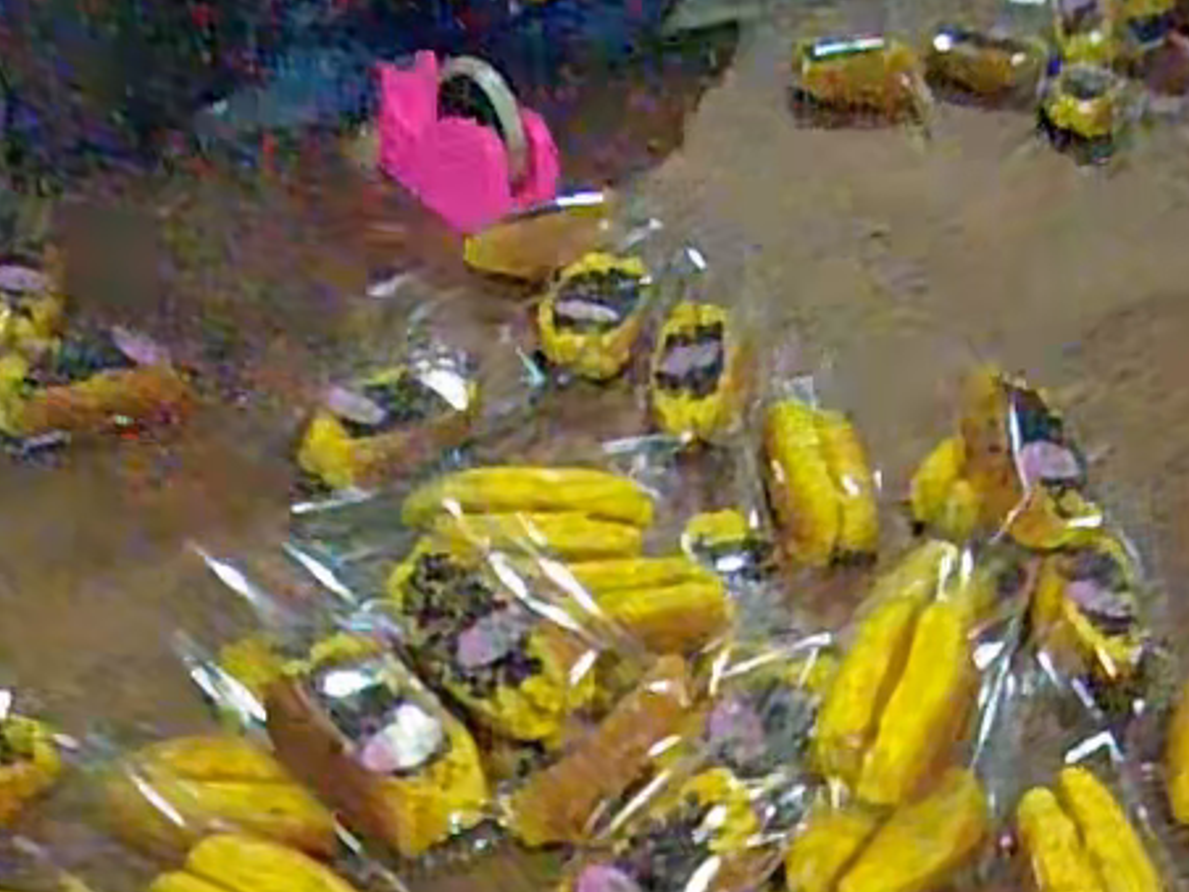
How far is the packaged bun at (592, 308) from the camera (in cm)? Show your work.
Endpoints: (597, 249), (596, 382)
Physical size ≈ 9.4 cm
Size in pixels = √((597 - 596)² + (382 - 249)²) = 133 px
Focal length ≈ 1510 px
Depth = focal length × physical size / size in pixels = 1510 × 9.4 / 133 = 106.7 cm
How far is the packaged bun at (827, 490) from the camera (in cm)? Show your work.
Endpoints: (794, 394), (826, 566)
Physical size ≈ 11.0 cm
Size in pixels = √((826 - 794)² + (566 - 394)²) = 175 px
Depth = focal length × physical size / size in pixels = 1510 × 11.0 / 175 = 94.9 cm
